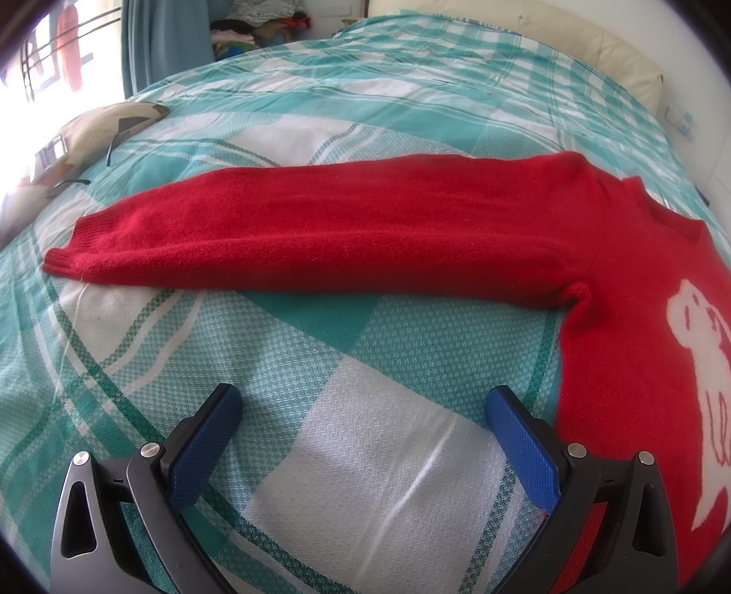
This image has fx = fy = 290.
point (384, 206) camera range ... 14.3 cm.
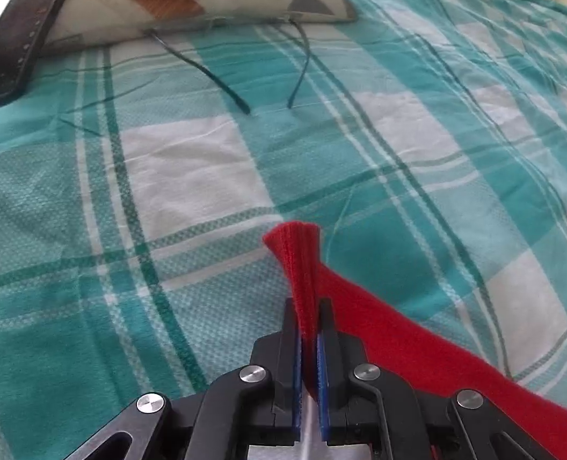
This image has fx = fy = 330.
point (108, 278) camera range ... 13.8 cm.
